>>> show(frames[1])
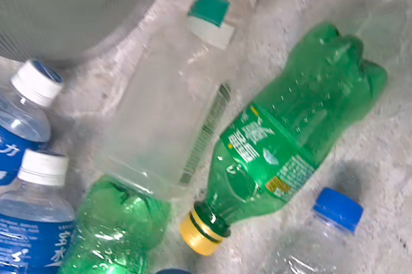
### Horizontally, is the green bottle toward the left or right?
Right.

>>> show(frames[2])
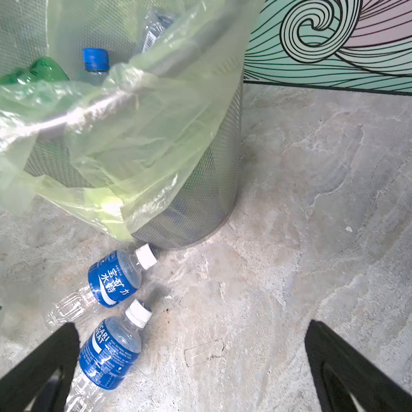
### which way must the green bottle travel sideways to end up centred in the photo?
Right.

